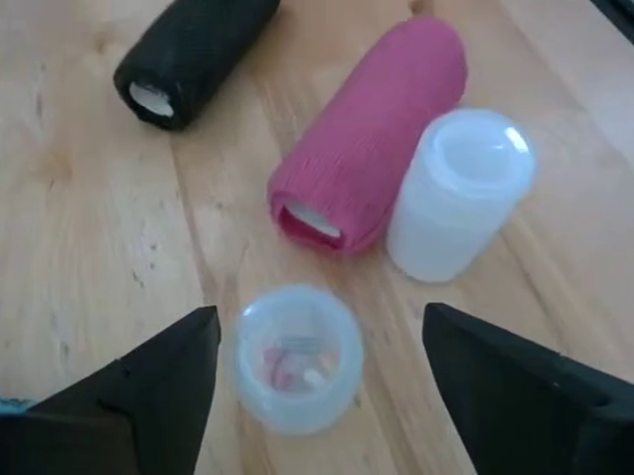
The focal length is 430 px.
To centre the white bottle at (470, 174) in view, should the wrist camera pan left or right? -> right
Which of the black roll at (181, 60) or the pink roll at (334, 185) would a wiper moving downward from the image's top border reach sooner? -> the black roll
If the white bottle at (470, 174) gets picked up only if it is not farther from the camera than the black roll at (181, 60), does the white bottle at (470, 174) get picked up? -> yes
Suppose we store range-from-camera for the white bottle at (470, 174) and the black roll at (181, 60). Which gets the minimum of the two ranges, the white bottle at (470, 174) or the black roll at (181, 60)? -> the white bottle
If a divider is placed between the white bottle at (470, 174) and the pink roll at (334, 185), on which side of it in the image does the pink roll at (334, 185) end up, left or right? -> left
From the camera's angle, does the pink roll at (334, 185) head right if it's pushed away from the black roll at (181, 60)? -> yes
